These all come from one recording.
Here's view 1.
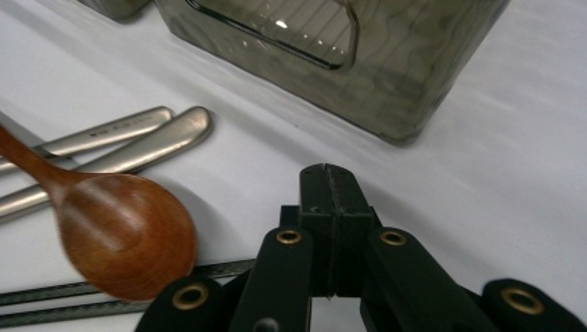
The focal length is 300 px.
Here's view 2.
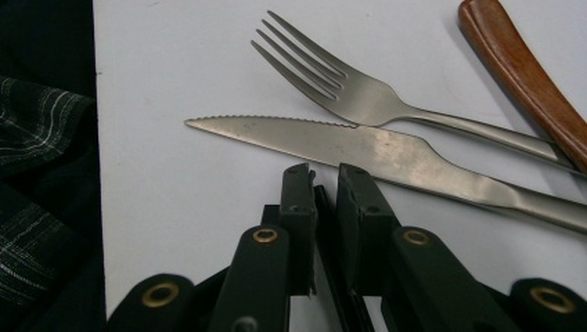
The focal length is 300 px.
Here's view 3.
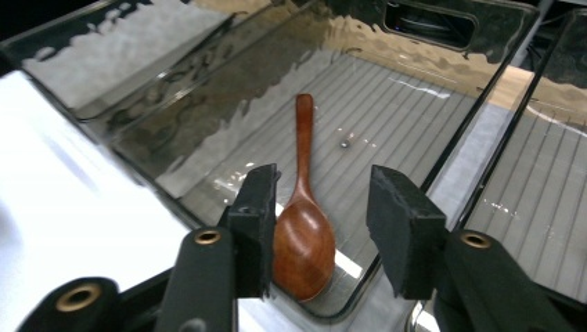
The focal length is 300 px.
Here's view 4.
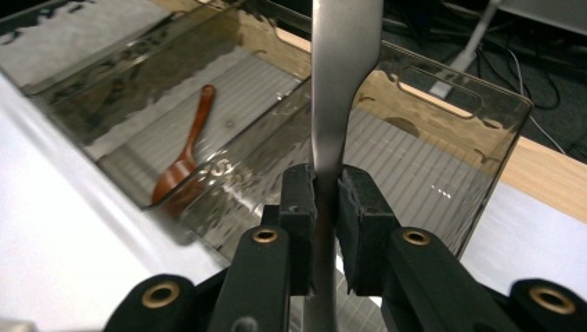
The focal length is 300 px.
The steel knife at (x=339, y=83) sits 94 mm from the camera.
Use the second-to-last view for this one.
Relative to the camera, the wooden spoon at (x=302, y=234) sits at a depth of 183 mm.
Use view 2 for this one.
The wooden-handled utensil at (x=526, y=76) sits 116 mm from the camera.
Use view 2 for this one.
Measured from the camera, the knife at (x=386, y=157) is 115 mm away.
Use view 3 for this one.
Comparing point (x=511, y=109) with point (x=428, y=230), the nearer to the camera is point (x=428, y=230).
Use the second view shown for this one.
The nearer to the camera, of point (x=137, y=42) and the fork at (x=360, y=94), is the fork at (x=360, y=94).
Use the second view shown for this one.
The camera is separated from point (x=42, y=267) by 181 mm.
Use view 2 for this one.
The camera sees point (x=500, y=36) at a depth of 122 mm.
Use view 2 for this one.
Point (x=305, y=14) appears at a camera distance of 144 mm.
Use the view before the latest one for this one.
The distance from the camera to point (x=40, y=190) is 252 mm.
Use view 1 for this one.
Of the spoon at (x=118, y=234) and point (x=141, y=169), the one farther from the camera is point (x=141, y=169).
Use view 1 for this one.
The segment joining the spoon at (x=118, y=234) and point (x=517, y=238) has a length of 152 mm.
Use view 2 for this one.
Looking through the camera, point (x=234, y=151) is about 122 mm away.
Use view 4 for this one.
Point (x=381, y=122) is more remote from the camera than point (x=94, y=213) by 57 mm.
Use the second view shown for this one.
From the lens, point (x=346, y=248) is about 78 mm away.
